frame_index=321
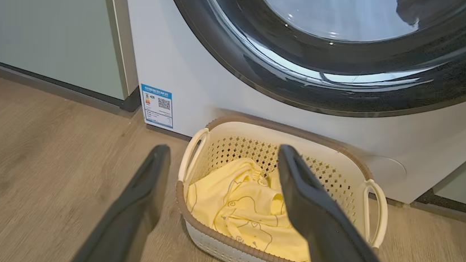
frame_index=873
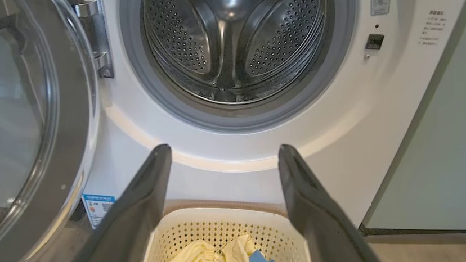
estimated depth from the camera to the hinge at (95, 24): 36 cm
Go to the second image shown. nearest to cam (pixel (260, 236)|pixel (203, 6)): pixel (203, 6)
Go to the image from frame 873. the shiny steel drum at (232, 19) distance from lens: 38 cm
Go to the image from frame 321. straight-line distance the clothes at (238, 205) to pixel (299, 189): 38 cm
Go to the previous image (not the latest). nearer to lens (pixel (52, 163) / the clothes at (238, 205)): the clothes at (238, 205)
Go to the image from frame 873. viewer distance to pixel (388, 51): 39 cm
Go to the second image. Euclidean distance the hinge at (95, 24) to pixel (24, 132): 17 cm
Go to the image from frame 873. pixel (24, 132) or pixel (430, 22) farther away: pixel (430, 22)
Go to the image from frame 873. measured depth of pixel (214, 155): 51 cm
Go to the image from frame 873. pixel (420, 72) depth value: 40 cm
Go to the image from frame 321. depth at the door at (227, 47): 38 cm
